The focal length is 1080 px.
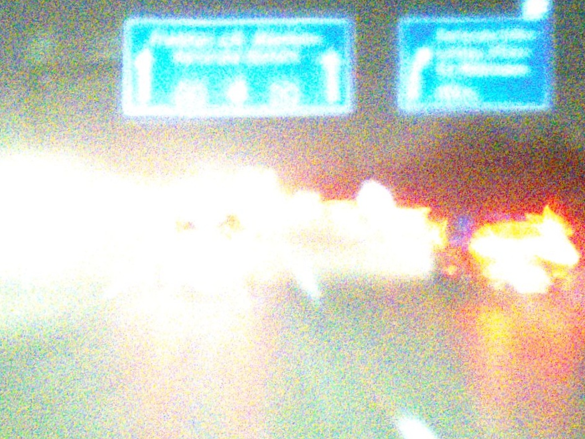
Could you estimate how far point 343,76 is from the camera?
144 feet

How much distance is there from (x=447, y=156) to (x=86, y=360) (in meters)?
34.8

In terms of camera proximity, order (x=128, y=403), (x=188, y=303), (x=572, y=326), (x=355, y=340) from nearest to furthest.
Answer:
(x=128, y=403) < (x=355, y=340) < (x=572, y=326) < (x=188, y=303)

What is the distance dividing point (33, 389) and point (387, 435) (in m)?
3.24

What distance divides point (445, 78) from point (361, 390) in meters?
35.9

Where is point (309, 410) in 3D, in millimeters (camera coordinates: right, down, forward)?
(127, 1399, 8333)

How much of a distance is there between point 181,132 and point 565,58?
1580 cm

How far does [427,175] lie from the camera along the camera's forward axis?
145 ft

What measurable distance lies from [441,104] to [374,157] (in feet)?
11.0

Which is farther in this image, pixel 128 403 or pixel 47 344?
pixel 47 344

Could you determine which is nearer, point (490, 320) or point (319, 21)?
point (490, 320)

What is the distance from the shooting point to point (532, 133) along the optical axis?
145 feet

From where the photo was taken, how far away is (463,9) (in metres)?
43.9

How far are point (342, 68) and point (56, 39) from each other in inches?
453

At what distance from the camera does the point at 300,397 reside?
350 inches

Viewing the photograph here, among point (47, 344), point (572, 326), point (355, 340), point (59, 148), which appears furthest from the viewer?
point (59, 148)

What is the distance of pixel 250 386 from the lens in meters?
9.33

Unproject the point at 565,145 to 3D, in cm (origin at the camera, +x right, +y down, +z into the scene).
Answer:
(1104, -287, 4399)

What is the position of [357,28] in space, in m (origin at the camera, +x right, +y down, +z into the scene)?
(2.61, -7.38, 43.75)

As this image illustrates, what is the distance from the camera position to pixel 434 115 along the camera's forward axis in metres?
44.0

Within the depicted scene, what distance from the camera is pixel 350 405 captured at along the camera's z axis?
28.0ft

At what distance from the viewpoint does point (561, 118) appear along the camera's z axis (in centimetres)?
4397

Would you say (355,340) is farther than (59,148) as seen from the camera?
No
